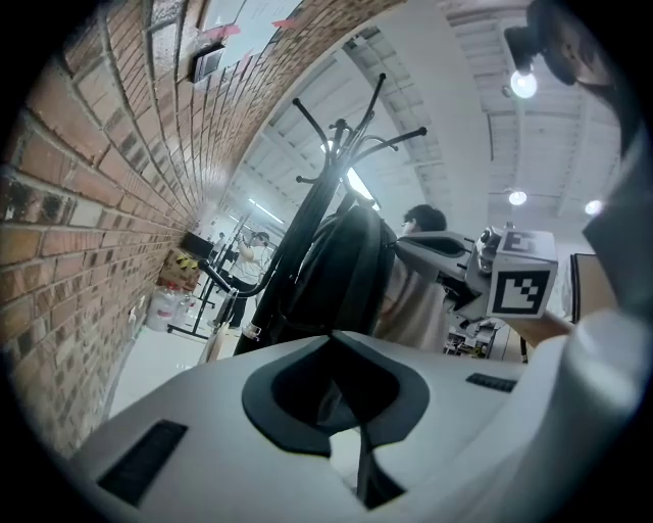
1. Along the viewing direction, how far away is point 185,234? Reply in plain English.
The depth of point 185,234 is 1518mm.
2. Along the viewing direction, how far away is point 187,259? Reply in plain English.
The depth of point 187,259 is 1254mm.
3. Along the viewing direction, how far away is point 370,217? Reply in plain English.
The depth of point 370,217 is 247mm.
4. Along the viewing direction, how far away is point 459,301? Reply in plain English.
The depth of point 459,301 is 148mm.
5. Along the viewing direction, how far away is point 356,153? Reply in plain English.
The depth of point 356,153 is 355mm.
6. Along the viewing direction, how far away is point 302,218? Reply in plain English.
The depth of point 302,218 is 299mm.
